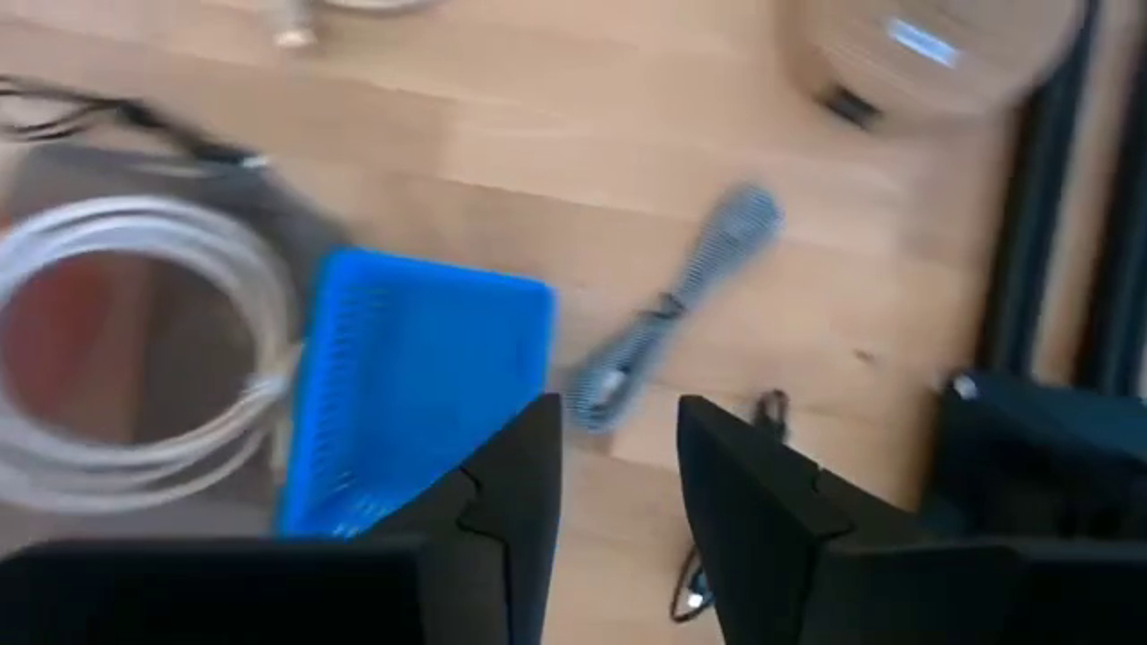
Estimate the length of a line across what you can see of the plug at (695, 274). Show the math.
Real span: about 17.3 cm
Edges: (570, 425), (767, 190)
Span in the image = sqrt((767 - 570)^2 + (425 - 190)^2) = 307 px
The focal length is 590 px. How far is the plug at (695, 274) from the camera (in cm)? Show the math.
Depth = focal length * real span / span in the image = 590 * 17.3 / 307 = 33.2 cm
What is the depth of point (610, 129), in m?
0.335
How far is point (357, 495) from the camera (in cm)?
33.2
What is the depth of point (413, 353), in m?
0.337
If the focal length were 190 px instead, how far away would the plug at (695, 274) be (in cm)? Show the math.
Depth = focal length * real span / span in the image = 190 * 17.3 / 307 = 10.7 cm
